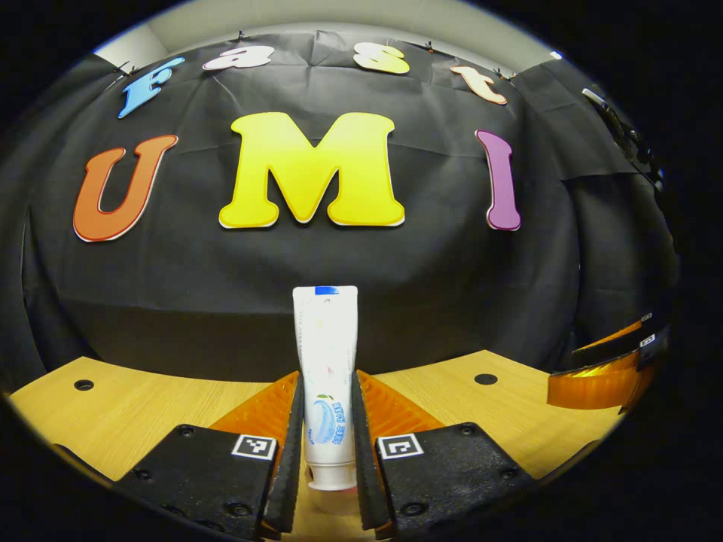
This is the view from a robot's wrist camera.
camera range to the white toothpaste tube at <327, 361>	5.0in
pixel <329, 177> depth (from camera)	16.5in
est. distance pixel <286, 230> to the white toothpaste tube at <327, 361>	13.0in
Euclidean pixel <166, 345>–pixel <329, 177>	18.8in
sensor-to-pixel <494, 366> distance	18.0in
pixel <464, 282> range from camera	19.2in
